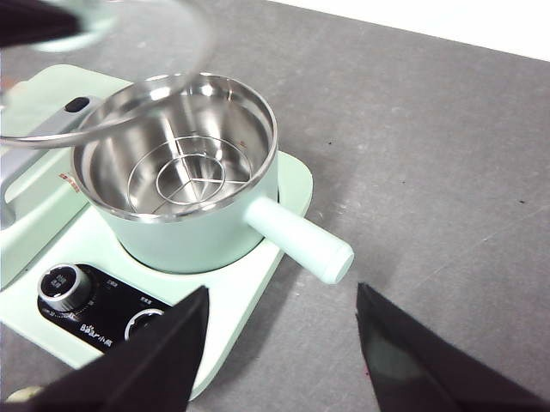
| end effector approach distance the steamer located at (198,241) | 153 millimetres |
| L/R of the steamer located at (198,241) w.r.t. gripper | left |
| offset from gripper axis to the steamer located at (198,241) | left 62 millimetres, then down 57 millimetres |
